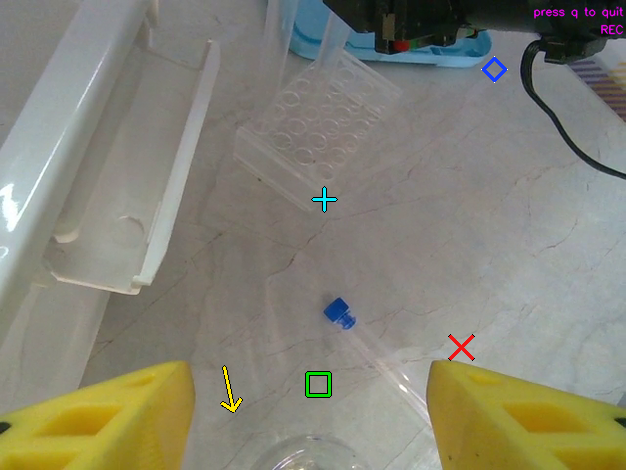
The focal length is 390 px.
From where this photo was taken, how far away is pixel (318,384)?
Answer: About 24.7cm.
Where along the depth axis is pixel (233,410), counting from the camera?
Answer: About 22.9cm.
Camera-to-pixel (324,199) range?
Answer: About 30.3cm.
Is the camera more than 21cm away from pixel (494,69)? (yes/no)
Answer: Yes.
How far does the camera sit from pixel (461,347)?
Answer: About 28.3cm.
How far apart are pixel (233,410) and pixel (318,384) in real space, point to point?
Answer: About 5.5cm.
